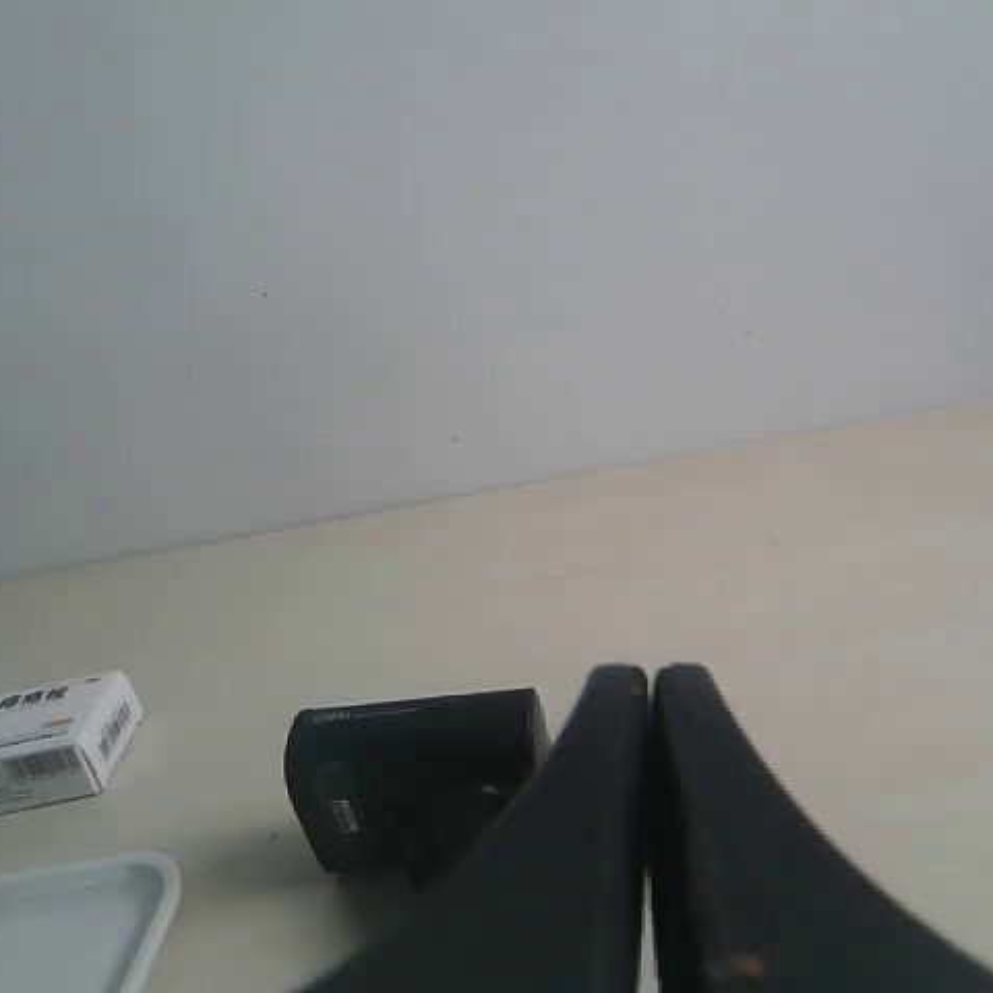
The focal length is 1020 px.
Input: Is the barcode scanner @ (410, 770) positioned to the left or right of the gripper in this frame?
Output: left
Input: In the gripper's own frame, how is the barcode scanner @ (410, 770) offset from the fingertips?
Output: 3.3 in left, 6.5 in down and 8.3 in forward
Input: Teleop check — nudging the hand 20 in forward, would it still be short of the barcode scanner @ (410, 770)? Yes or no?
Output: no
